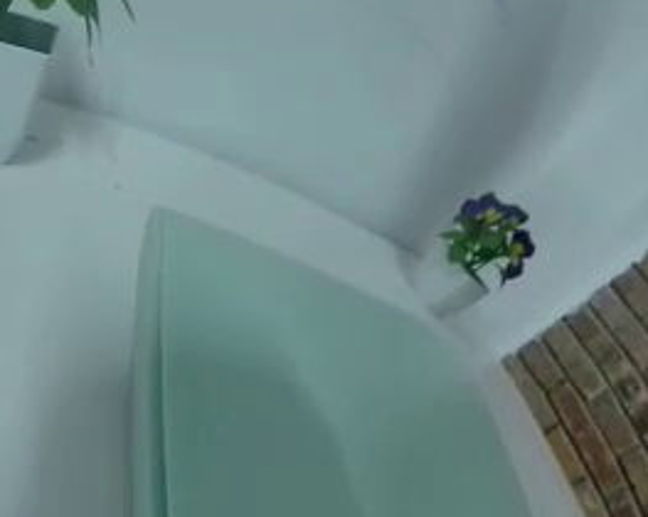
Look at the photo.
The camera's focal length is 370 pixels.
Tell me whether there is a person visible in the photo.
No, there is no person in view.
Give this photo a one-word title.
Flowerpots
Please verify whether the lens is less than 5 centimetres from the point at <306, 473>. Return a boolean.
false
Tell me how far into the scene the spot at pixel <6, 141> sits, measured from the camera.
about 15.7 centimetres
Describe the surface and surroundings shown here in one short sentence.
A white surface sits against a pale wall, with brickwork at the right edge.
